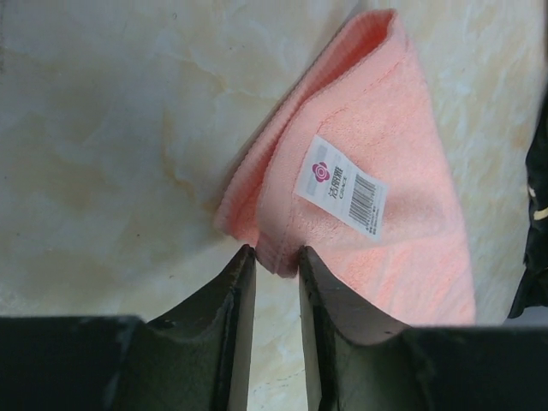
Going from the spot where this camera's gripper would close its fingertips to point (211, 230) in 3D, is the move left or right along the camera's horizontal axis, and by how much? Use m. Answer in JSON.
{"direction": "left", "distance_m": 0.026}

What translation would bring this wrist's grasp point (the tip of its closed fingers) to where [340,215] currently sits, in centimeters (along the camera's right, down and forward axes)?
(2.9, -1.5, 1.7)

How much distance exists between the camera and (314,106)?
154 millimetres

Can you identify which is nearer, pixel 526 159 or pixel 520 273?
pixel 526 159

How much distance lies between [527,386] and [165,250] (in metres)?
0.126

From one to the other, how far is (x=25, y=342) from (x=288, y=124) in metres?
0.131

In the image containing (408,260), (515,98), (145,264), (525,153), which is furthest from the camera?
(525,153)

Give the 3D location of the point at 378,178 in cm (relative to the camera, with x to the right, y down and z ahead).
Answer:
(5.5, -1.4, 19.5)

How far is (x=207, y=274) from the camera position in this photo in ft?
0.518

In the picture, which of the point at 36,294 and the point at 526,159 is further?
the point at 526,159

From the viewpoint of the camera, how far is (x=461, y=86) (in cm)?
24.8

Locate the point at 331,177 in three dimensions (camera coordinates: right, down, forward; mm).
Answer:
(26, -12, 164)

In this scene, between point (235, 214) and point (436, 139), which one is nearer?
point (235, 214)

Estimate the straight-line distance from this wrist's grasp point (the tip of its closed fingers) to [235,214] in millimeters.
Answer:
23

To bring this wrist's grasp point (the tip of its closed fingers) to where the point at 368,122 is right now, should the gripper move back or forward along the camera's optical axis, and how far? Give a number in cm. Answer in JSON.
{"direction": "forward", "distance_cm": 2.8}

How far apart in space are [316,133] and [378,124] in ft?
0.136

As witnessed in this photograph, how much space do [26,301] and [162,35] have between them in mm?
91

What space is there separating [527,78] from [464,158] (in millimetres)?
109

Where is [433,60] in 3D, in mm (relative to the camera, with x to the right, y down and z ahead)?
(93, -85, 213)

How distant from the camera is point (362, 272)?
0.229m

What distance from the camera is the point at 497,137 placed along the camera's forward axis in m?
0.330

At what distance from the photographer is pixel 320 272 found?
112 mm

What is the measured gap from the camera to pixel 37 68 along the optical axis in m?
0.093

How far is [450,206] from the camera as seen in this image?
26.4 cm

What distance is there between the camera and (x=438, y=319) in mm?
377

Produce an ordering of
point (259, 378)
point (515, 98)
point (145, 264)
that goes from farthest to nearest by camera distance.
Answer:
point (515, 98), point (259, 378), point (145, 264)

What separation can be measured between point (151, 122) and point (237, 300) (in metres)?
0.065
